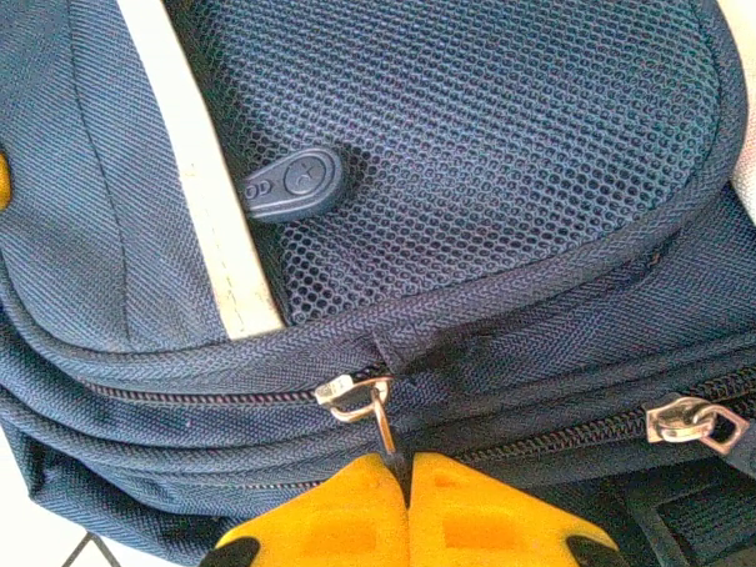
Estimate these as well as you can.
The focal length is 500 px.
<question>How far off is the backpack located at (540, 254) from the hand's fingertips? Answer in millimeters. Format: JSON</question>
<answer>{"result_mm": 49}</answer>
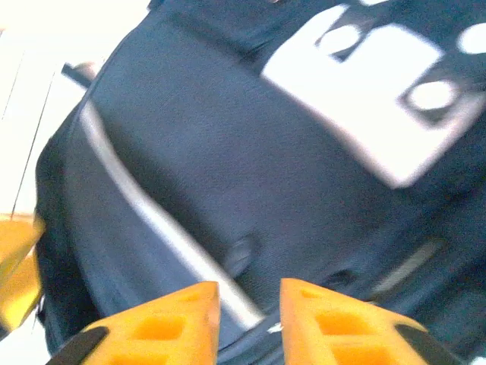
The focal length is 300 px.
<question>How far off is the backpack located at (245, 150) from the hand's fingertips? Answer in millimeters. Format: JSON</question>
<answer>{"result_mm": 101}</answer>
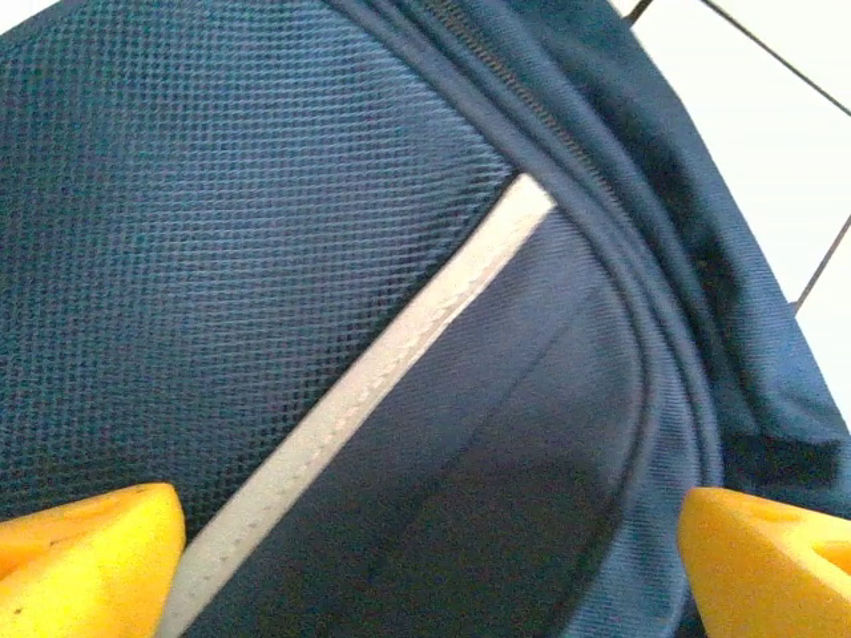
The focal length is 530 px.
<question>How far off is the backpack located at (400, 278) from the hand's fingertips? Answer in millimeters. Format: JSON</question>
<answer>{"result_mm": 47}</answer>
